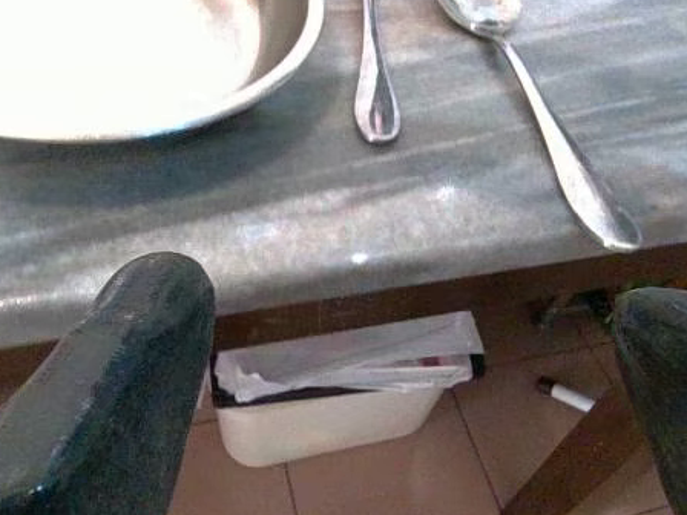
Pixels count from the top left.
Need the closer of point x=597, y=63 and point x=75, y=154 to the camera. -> Going with point x=75, y=154.
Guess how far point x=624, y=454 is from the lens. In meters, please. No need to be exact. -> Estimated at 0.58m.
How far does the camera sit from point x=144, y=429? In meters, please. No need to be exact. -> Somewhere near 0.07m.
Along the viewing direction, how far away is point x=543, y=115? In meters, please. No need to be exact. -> Around 0.23m.
